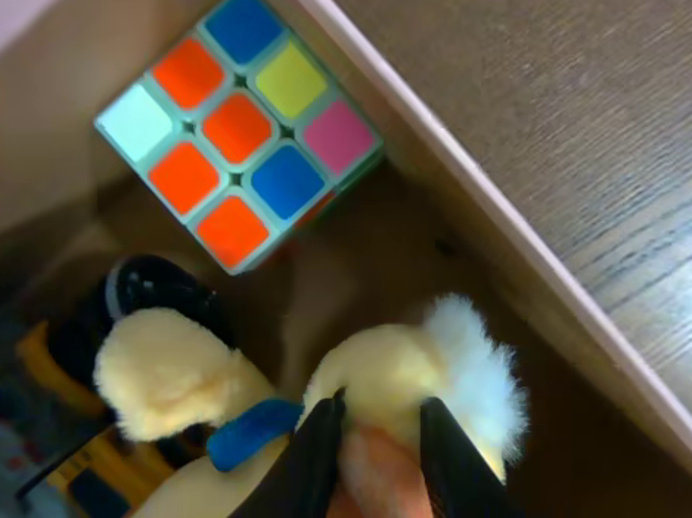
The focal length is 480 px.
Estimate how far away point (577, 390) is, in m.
0.186
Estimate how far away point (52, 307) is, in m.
0.185
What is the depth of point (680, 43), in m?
0.182
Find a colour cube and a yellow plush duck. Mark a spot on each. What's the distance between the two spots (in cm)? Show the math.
Colour cube: at (238, 129), depth ≈ 12.7 cm
Yellow plush duck: at (174, 382), depth ≈ 12.7 cm
Gap in the image plane ≈ 6.9 cm
Depth gap = 12.7 − 12.7 = 0.0 cm
Total distance = √(gap in the image plane² + depth gap²) = √(6.9² + 0.0²) = 6.9 cm
